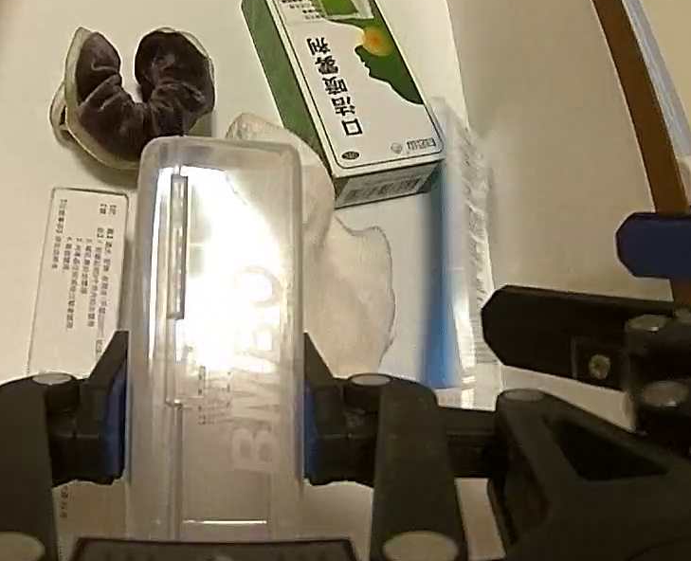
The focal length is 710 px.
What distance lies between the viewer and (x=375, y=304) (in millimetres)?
259

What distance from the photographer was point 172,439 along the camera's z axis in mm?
112

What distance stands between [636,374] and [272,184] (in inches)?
2.90

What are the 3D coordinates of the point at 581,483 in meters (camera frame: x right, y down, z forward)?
(0.028, 0.024, 0.077)

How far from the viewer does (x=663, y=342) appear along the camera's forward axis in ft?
0.371

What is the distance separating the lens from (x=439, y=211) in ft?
0.988

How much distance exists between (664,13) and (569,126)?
0.260 metres

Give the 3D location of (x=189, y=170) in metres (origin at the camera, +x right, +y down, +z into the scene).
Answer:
(-0.027, -0.019, 0.120)

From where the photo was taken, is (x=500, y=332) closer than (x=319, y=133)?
Yes

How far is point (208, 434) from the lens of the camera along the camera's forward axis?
0.372 feet

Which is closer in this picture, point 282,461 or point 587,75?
point 282,461

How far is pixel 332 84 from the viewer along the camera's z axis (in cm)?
27.7

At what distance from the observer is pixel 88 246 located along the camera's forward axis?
0.211 metres

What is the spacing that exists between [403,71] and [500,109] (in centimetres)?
4.8

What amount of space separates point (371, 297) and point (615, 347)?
13.3 centimetres

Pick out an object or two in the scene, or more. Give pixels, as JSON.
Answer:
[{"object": "clear plastic case", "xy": [211, 326]}]

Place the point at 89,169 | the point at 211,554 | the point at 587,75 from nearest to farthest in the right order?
the point at 211,554, the point at 587,75, the point at 89,169

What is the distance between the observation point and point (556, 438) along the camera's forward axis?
9.4 centimetres
